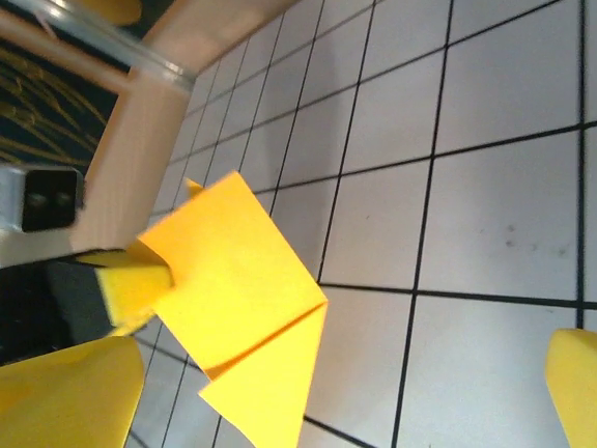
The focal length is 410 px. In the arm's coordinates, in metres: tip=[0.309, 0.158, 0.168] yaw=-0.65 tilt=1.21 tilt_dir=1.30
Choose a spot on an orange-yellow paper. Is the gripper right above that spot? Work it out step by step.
Orange-yellow paper: pixel (245, 307)
Spot straight below the gripper: (581, 411)
Offset right in the image: about -0.139 m
Offset up in the image: about 0.062 m
Image right, in the arm's axes = (cos(yaw), sin(yaw)) = (cos(-0.65), sin(-0.65)) = (0.796, -0.605)
Image up, in the arm's axes = (-sin(yaw), cos(yaw)) = (0.605, 0.796)
Move = offset right * image right + offset up * image up = -0.139 * (0.796, -0.605) + 0.062 * (0.605, 0.796) = (-0.073, 0.133) m
Target = tip + move = (0.309, 0.158) + (-0.073, 0.133) = (0.236, 0.291) m
Distance to move = sqrt((-0.073)^2 + 0.133^2) = 0.152 m
Lined up (within 0.02 m)? 0.152 >= 0.02, so no
